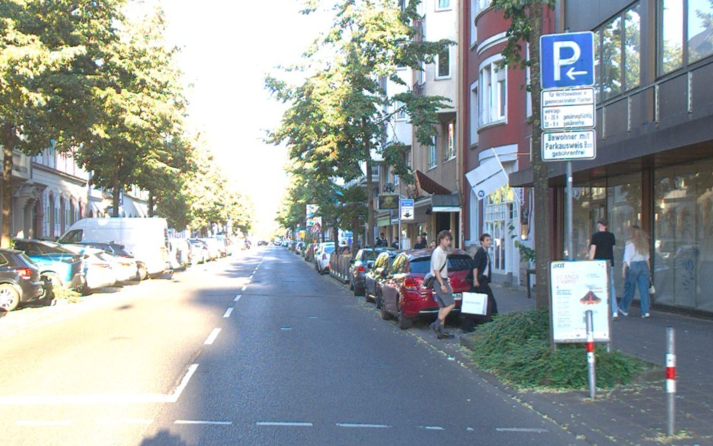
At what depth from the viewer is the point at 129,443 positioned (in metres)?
7.42

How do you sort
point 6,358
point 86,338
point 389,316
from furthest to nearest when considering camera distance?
point 389,316
point 86,338
point 6,358

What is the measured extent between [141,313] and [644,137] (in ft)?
38.4

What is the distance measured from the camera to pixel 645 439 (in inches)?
315

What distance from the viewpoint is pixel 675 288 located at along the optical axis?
18886 millimetres

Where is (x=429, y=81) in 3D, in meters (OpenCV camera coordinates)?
(3.02, -5.60, 40.39)

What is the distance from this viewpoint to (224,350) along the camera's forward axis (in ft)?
45.7

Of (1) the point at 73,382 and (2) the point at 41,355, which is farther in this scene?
(2) the point at 41,355

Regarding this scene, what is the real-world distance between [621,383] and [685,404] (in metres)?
1.33

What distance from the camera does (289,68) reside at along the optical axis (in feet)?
119

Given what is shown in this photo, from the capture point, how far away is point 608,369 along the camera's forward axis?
10733 mm

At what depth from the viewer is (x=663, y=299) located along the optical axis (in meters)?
19.6

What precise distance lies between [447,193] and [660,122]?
2270cm

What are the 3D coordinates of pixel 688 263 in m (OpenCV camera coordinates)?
(6.22, 0.74, 18.47)

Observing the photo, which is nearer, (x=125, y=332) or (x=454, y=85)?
(x=125, y=332)

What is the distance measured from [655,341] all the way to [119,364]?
7723 millimetres

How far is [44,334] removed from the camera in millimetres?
17021

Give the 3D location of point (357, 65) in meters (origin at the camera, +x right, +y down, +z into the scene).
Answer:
(0.01, -5.62, 36.14)

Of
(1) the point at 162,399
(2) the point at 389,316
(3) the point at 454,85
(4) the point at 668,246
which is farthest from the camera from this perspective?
(3) the point at 454,85

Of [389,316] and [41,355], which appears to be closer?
[41,355]

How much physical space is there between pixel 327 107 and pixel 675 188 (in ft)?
59.3

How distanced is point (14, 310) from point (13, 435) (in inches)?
614

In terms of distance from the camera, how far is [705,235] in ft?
58.1
